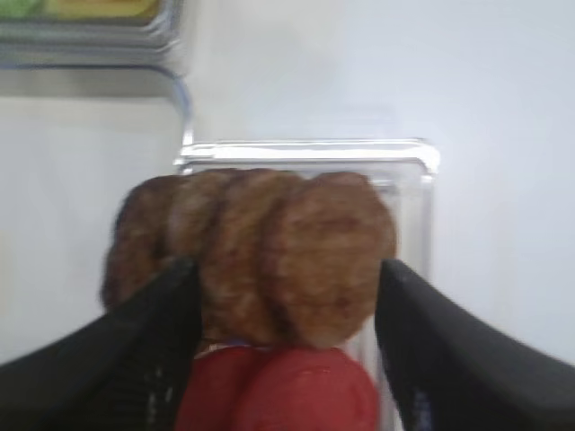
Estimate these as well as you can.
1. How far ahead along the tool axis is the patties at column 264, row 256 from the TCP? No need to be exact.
8 cm
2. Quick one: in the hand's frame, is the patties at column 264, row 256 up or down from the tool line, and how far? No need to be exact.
3 cm down
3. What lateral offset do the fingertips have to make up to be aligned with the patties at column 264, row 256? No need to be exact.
1 cm to the left
